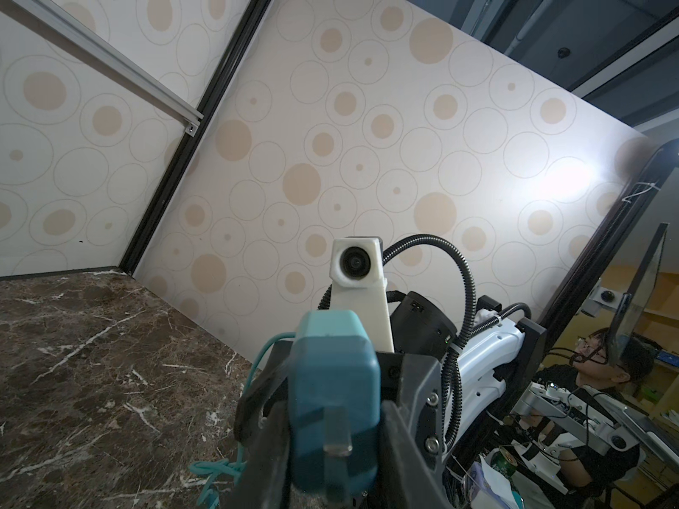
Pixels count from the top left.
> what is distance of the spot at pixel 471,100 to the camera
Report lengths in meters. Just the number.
0.716
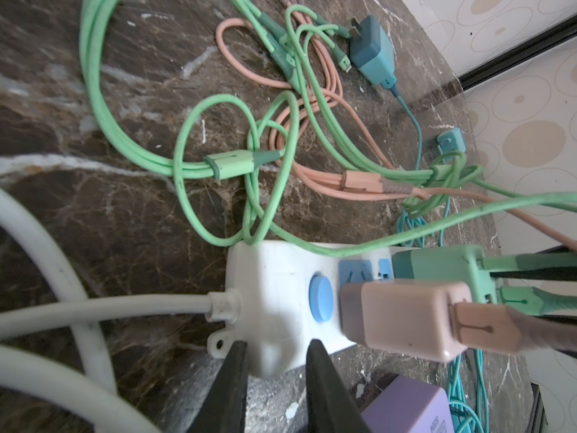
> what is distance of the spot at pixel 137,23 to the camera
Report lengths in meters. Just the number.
0.110
